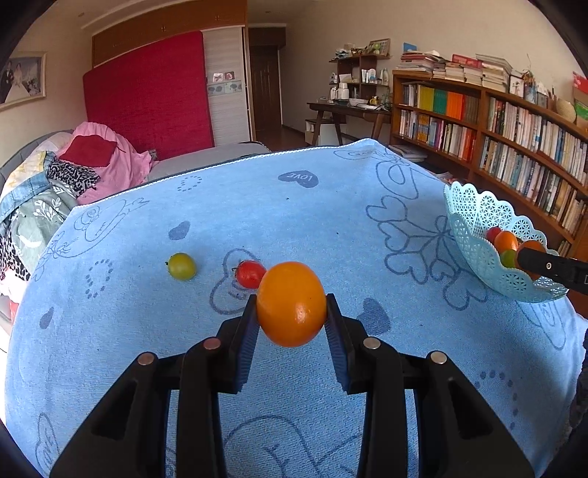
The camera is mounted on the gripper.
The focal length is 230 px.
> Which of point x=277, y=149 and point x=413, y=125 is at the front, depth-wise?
Point x=413, y=125
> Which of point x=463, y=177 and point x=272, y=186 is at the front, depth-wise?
Point x=272, y=186
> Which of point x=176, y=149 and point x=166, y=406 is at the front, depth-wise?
Point x=166, y=406
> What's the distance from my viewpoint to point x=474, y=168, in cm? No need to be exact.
Approx. 97 centimetres
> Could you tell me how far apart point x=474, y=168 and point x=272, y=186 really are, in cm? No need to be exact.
Approx. 133 centimetres
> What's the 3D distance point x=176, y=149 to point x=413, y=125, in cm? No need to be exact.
Approx. 268 centimetres
